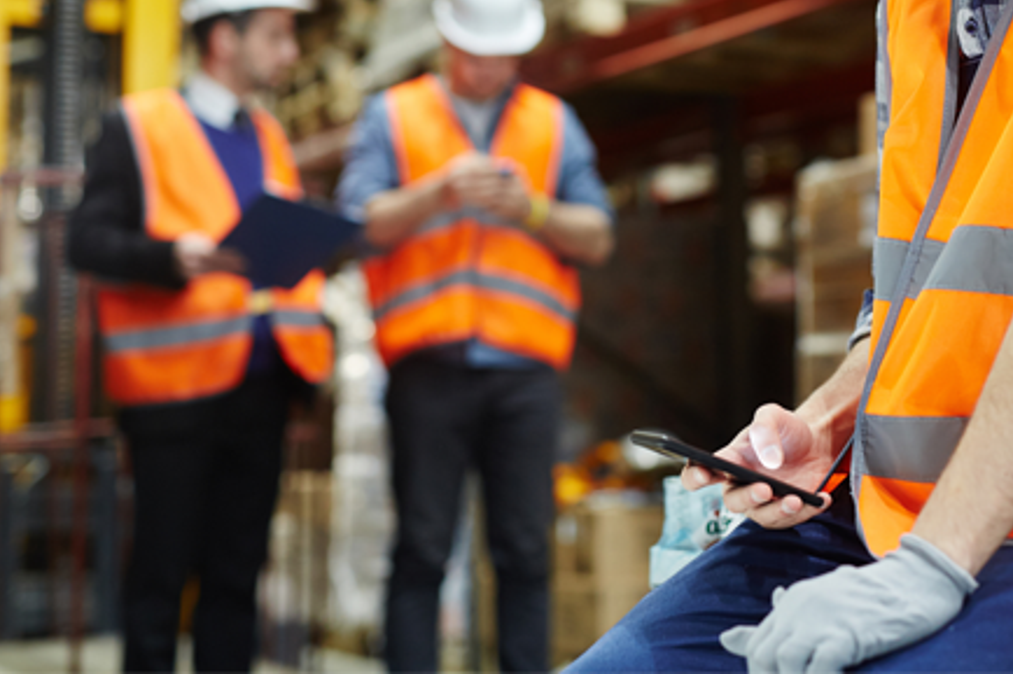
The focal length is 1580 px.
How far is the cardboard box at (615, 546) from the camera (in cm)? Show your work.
Edge pixels: (554, 534), (660, 534)
True size ≈ 32.3 cm
Size in pixels = 660 - 554 = 106 px
Distance from the camera = focal length · true size / size in pixels = 1580 · 32.3 / 106 = 481.5 cm
